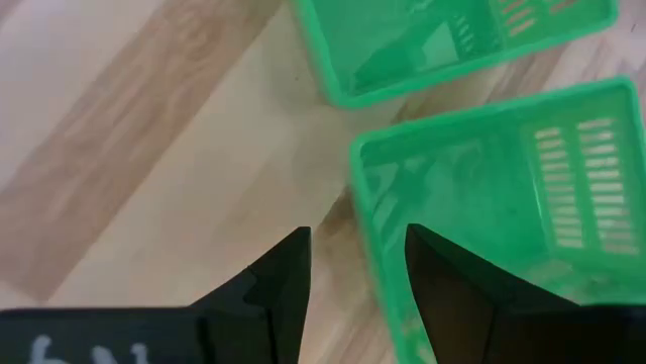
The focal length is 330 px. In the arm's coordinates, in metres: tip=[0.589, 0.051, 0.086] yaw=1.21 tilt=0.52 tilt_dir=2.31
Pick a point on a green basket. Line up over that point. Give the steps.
Green basket: pixel (515, 175)
Where the gripper would land: (305, 229)
Gap right in the image ≈ 0.142 m
Gap up in the image ≈ 0.034 m
Image right, in the arm's axes = (cos(yaw), sin(yaw)) = (cos(1.21), sin(1.21)) = (0.353, 0.936)
Image up, in the arm's axes = (-sin(yaw), cos(yaw)) = (-0.936, 0.353)
Move = gap right × image right + gap up × image up = 0.142 × (0.353, 0.936) + 0.034 × (-0.936, 0.353) = (0.018, 0.145) m
Target = tip + move = (0.589, 0.051) + (0.018, 0.145) = (0.607, 0.196) m
Distance to move = √(0.018² + 0.145²) = 0.146 m
Lined up to begin with (within 0.02 m)? 0.146 ≥ 0.02, so no
